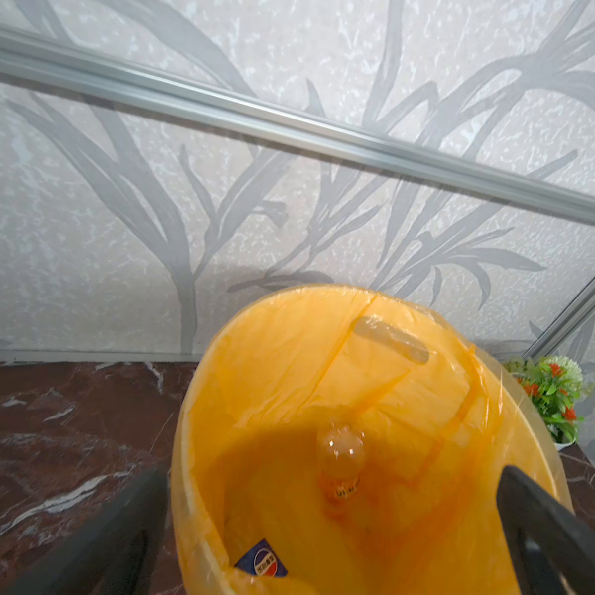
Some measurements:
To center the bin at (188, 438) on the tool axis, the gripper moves 7.7cm left and 5.9cm down.
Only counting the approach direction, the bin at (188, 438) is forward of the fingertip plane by 7.0cm.
